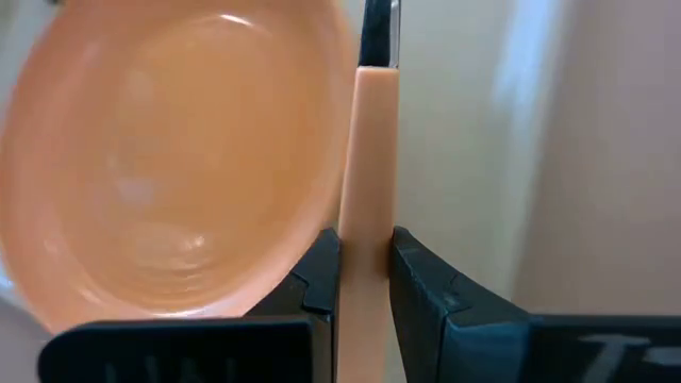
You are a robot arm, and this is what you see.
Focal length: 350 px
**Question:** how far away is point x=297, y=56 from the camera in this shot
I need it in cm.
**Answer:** Roughly 20.3 cm.

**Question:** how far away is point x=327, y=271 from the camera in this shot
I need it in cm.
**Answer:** Roughly 7.6 cm.

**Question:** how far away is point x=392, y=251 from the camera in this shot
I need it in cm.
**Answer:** Roughly 9.4 cm.

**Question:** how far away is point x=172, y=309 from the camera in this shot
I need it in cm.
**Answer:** Roughly 19.3 cm.

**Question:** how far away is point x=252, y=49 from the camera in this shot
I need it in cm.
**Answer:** Roughly 21.4 cm.

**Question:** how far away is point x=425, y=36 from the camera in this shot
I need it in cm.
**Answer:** Roughly 19.2 cm.

